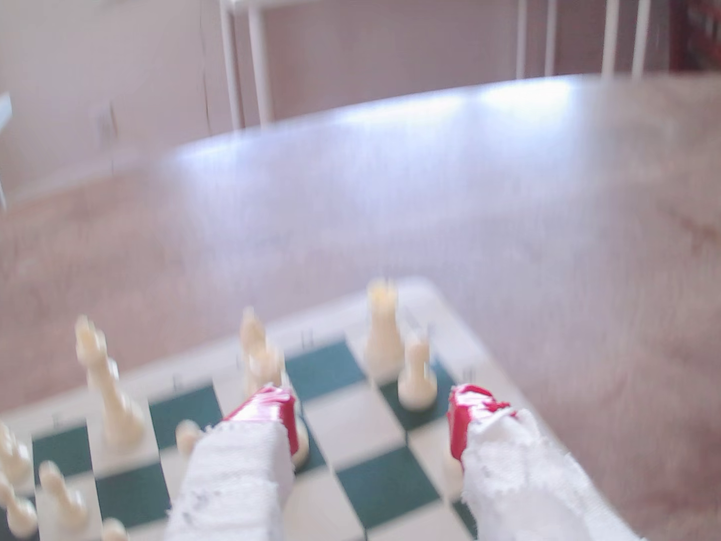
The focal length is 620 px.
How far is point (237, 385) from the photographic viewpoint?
301 millimetres

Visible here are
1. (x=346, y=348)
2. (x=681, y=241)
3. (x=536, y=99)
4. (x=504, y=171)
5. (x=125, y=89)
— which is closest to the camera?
(x=346, y=348)

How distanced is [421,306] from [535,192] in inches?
6.46

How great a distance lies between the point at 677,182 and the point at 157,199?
43.4 cm

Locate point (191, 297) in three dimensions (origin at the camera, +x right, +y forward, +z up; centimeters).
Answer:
(-10.3, 36.2, -1.6)

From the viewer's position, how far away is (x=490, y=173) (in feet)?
1.562

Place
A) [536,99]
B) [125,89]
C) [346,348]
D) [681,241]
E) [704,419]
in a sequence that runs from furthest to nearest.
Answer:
[125,89]
[536,99]
[681,241]
[346,348]
[704,419]

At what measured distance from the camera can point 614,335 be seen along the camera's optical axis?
315 millimetres

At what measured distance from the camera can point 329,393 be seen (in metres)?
0.295

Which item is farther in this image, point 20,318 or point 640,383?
point 20,318

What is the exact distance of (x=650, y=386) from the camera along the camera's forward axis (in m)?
0.282

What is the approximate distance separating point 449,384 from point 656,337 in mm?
125

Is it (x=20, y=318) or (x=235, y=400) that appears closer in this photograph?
(x=235, y=400)

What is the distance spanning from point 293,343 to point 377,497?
106 mm

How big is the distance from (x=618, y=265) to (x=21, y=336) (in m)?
0.390

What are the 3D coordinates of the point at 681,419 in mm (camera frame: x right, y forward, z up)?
(157, 262, -74)

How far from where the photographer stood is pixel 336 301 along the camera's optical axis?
0.351 metres

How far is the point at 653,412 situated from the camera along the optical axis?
26.9cm

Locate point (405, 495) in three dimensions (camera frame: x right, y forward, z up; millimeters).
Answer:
(18, 246, -95)

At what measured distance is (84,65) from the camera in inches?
67.94

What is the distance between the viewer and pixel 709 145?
1.740ft

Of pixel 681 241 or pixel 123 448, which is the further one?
pixel 681 241

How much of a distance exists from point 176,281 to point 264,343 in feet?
0.408
